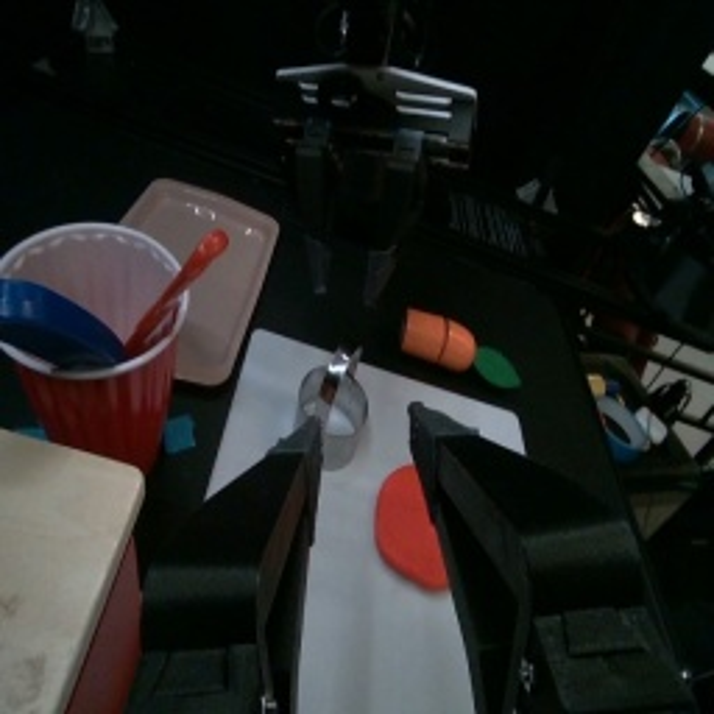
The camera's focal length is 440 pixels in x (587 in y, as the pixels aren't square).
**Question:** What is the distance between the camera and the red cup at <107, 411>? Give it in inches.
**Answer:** About 9.3 in.

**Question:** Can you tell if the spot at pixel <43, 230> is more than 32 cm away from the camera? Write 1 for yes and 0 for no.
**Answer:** 1

